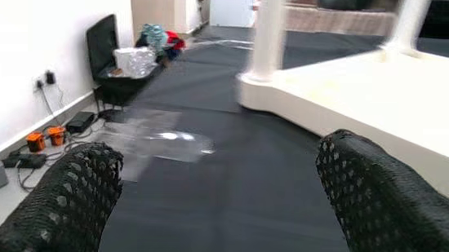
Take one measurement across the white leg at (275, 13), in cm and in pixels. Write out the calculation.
Actual span ≈ 2.6 cm
Edges: (258, 10), (285, 15)
Span in the image = √((285 − 258)² + (15 − 10)²) = 27 px
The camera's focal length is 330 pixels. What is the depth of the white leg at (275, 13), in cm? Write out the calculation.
Distance from the camera = focal length × actual span / span in the image = 330 × 2.6 / 27 = 31.8 cm
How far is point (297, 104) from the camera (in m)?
0.35
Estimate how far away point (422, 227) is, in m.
0.06
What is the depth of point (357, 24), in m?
1.18
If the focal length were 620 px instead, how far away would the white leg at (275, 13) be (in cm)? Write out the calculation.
Distance from the camera = focal length × actual span / span in the image = 620 × 2.6 / 27 = 59.7 cm
